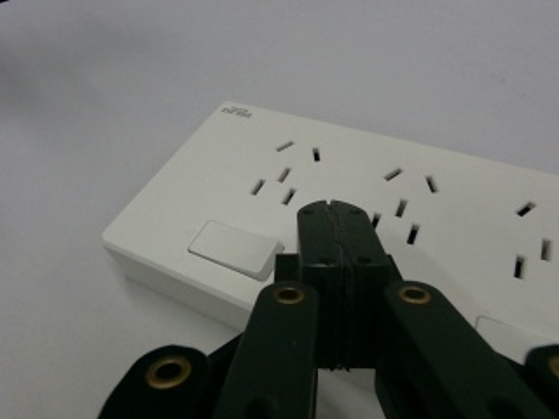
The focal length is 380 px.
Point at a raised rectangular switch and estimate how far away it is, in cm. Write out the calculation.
Position in the image: (227, 247)
Opposite edges: (229, 267), (242, 231)
Size in the image = sqrt((242 - 229)^2 + (267 - 231)^2) = 38 px
Actual size: about 1.3 cm
Depth = focal length * actual size / size in the image = 380 * 1.3 / 38 = 13.0 cm
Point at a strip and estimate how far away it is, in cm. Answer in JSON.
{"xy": [414, 201], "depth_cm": 12.8}
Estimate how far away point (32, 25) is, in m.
0.311
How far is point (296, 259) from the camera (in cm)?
9.0
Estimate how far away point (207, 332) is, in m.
0.131
